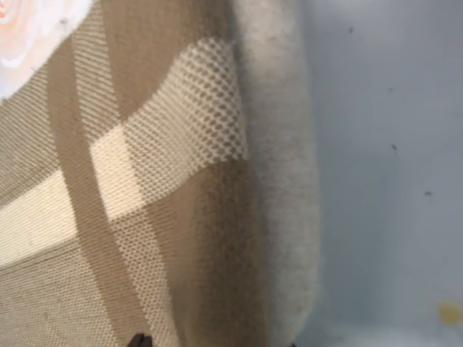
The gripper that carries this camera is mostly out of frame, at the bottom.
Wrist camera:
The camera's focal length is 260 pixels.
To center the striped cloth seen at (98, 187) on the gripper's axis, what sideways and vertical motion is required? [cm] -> left by 4.8 cm, then up by 3.7 cm
